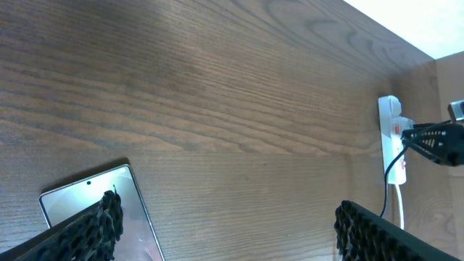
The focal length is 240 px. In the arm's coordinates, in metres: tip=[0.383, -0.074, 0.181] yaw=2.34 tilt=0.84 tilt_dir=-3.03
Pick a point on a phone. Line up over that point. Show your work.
Phone: pixel (68, 199)
Where the gripper would land: (135, 188)
Offset right in the picture: about -0.056 m
Offset up in the picture: about -0.008 m
Picture right, in the arm's axes = (cos(yaw), sin(yaw)) = (cos(2.34), sin(2.34)) = (-0.696, 0.718)
Picture up, in the arm's axes = (-sin(yaw), cos(yaw)) = (-0.718, -0.696)
Move = offset right * picture right + offset up * picture up = -0.056 * (-0.696, 0.718) + (-0.008) * (-0.718, -0.696) = (0.045, -0.035) m
Goal = tip + move = (0.383, -0.074) + (0.045, -0.035) = (0.428, -0.109) m
Length of the move = sqrt(0.045^2 + (-0.035)^2) = 0.057 m
Lined up to begin with (within 0.02 m)? 0.057 >= 0.02, so no
